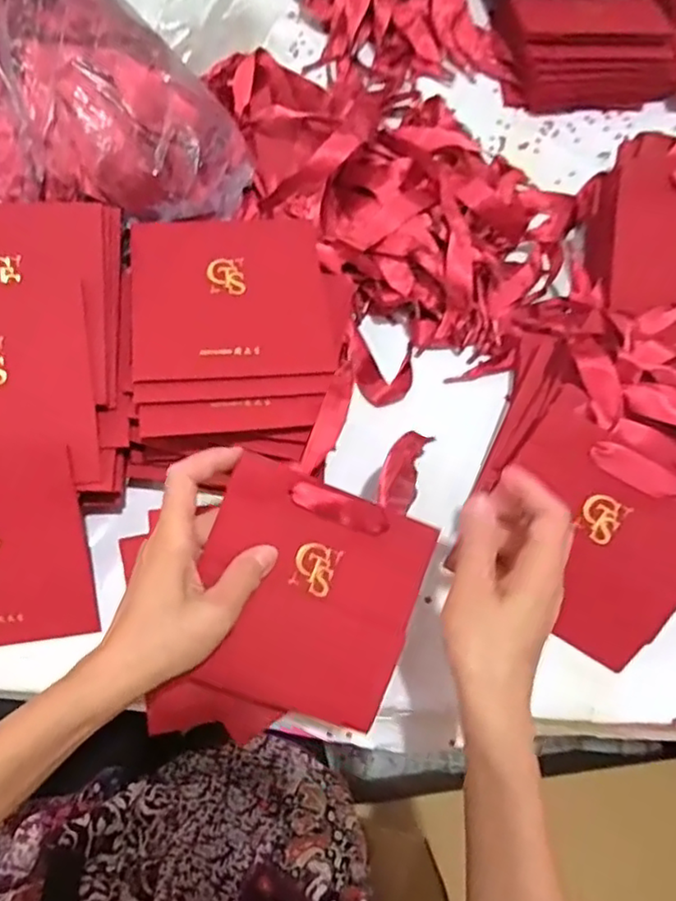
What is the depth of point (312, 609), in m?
0.391
